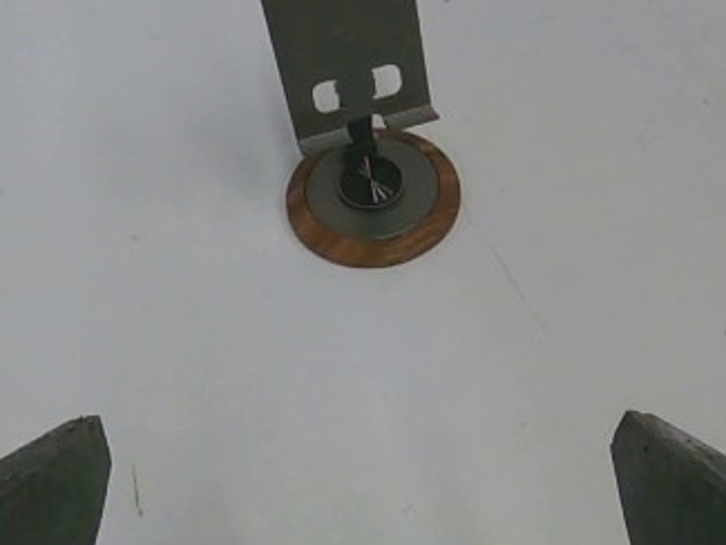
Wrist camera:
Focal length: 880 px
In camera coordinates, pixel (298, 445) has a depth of 40.4 cm.
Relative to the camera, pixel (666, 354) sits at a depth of 41.4 cm.
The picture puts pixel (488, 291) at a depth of 44.5 cm.
